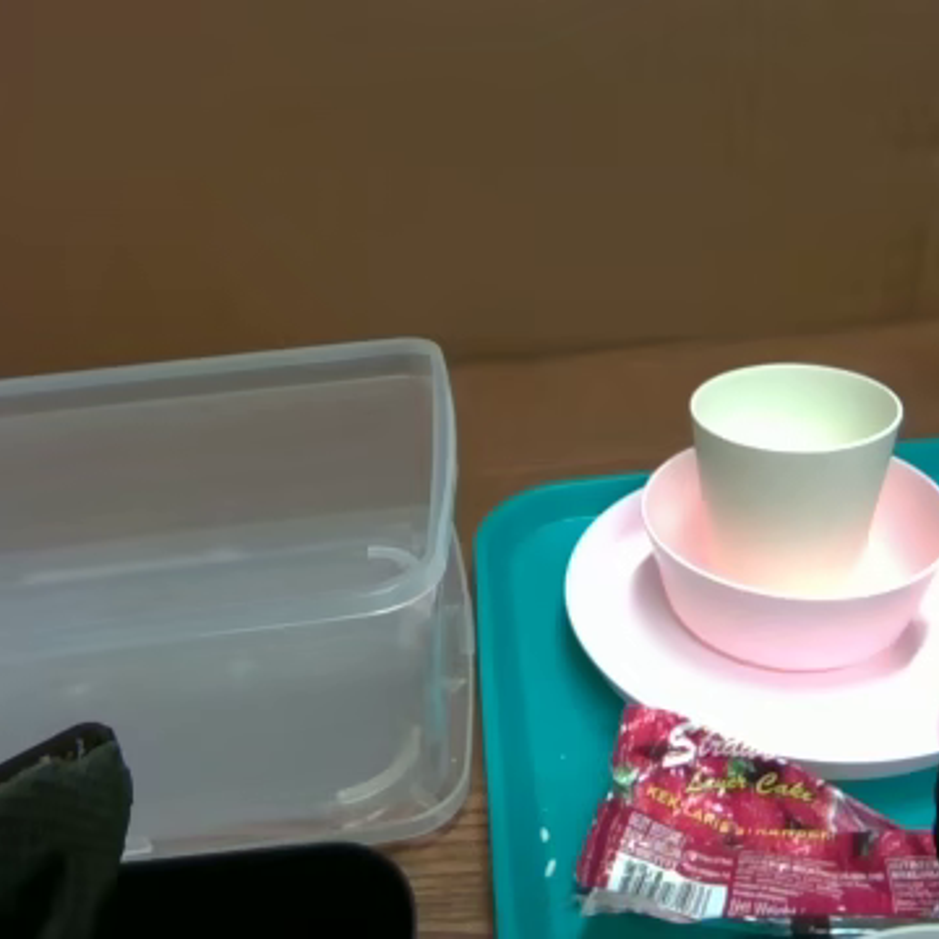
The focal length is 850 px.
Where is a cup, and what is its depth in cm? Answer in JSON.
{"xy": [794, 470], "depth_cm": 29.2}
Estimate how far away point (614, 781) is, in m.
0.263
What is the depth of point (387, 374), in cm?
37.9
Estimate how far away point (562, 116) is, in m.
0.533
